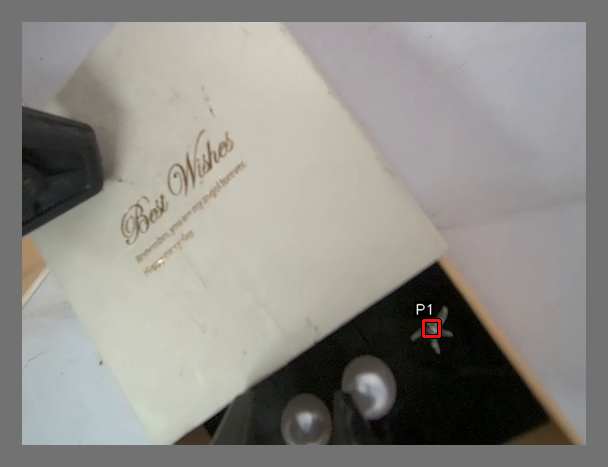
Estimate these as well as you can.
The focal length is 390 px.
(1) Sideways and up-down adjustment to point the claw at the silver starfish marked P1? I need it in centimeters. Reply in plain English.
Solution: Shift 3.4 cm to the right and 1.9 cm up.
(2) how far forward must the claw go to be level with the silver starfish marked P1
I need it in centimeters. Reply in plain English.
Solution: Estimated 1.1 cm.
